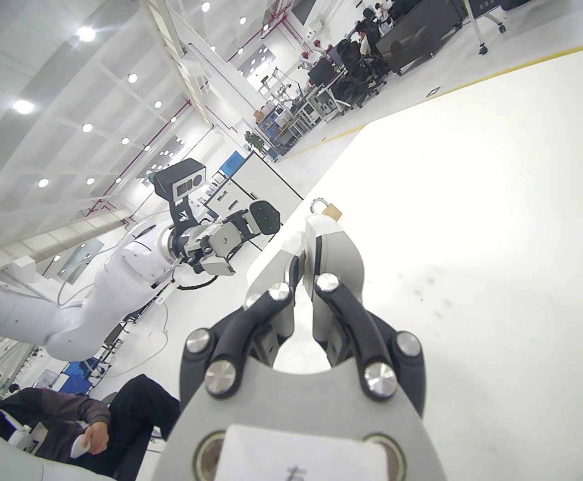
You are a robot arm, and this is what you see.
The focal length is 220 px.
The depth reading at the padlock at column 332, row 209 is 0.43 m.
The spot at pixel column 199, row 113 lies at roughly 5.60 m from the camera.
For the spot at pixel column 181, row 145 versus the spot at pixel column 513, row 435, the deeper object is the spot at pixel column 181, row 145.
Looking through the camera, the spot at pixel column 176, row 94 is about 5.13 m away.
